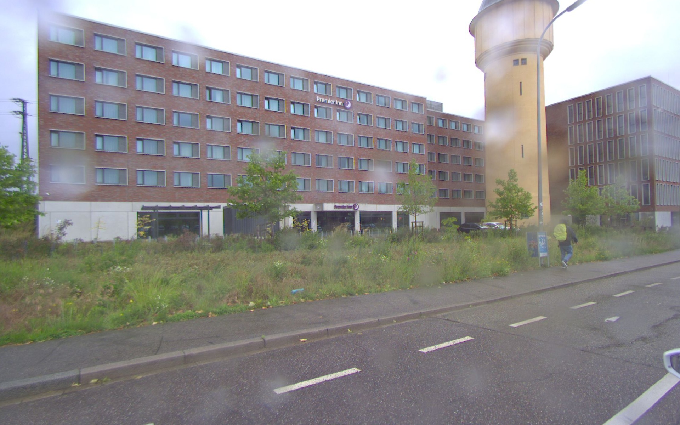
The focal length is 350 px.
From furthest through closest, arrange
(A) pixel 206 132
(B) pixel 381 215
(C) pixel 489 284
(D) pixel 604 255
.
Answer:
(B) pixel 381 215
(A) pixel 206 132
(D) pixel 604 255
(C) pixel 489 284

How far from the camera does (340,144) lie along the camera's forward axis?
4607 centimetres

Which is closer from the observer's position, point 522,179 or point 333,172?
point 333,172

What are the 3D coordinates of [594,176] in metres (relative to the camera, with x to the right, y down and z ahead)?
(39.56, -5.86, 54.74)

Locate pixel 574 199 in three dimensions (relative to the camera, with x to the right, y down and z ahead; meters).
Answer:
(21.08, -1.37, 31.63)

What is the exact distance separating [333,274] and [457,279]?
3.63 m

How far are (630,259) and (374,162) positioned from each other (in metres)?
36.7

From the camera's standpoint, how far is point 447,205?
62.3 meters

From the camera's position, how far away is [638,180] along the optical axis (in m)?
50.1

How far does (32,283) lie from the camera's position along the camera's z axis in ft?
23.1

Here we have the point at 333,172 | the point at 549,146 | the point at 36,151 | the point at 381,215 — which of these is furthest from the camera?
the point at 549,146

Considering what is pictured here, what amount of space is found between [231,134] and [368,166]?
1881 centimetres

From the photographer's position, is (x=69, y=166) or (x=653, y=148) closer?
(x=69, y=166)

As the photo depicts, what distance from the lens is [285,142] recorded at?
42.0 m

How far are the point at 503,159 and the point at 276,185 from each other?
1796 inches

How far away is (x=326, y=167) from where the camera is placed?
4488cm

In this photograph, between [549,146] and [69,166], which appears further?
[549,146]

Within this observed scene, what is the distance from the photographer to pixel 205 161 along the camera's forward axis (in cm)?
3719

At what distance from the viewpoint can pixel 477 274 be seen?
402 inches

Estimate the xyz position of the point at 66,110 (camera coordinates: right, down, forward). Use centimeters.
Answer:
(-2465, -897, 3112)

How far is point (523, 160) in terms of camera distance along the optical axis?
166 feet

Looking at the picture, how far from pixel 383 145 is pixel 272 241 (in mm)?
36822

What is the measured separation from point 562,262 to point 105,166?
121 feet
